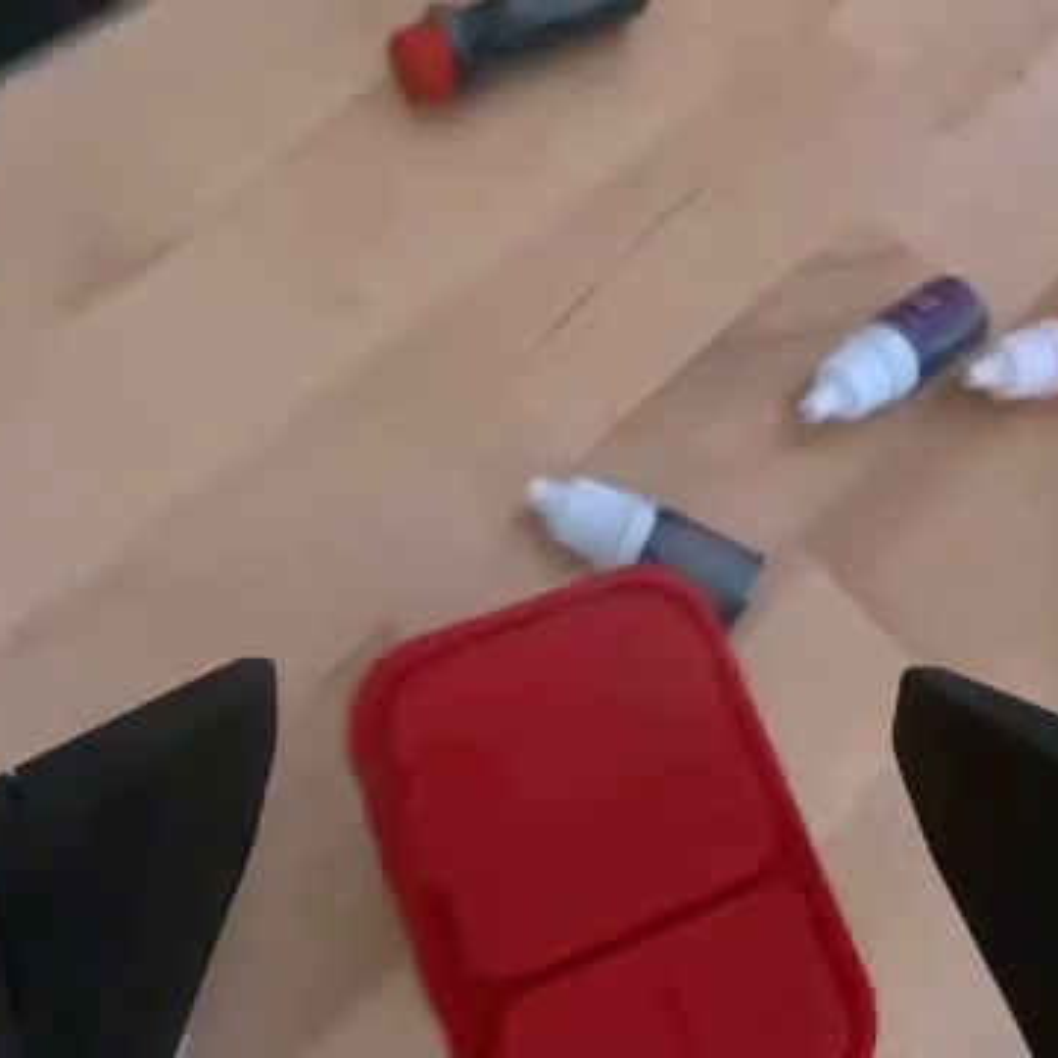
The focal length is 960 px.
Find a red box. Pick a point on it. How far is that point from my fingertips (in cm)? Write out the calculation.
Where the fingertips would meet: at (608, 697), depth ≈ 10.9 cm
Red box: at (603, 815), depth ≈ 10.7 cm
Forward = object depth - fingertip depth = 10.7 - 10.9 = -0.2 cm
Right of the fingertips ≈ -0.1 cm
Down from the fingertips ≈ 1.3 cm
Total distance = √(forward² + right² + down²) = √((-0.2)² + (-0.1)² + 1.3²) = 1.3 cm
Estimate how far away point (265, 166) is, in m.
0.213
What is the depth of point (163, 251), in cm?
20.4
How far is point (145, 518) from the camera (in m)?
0.189
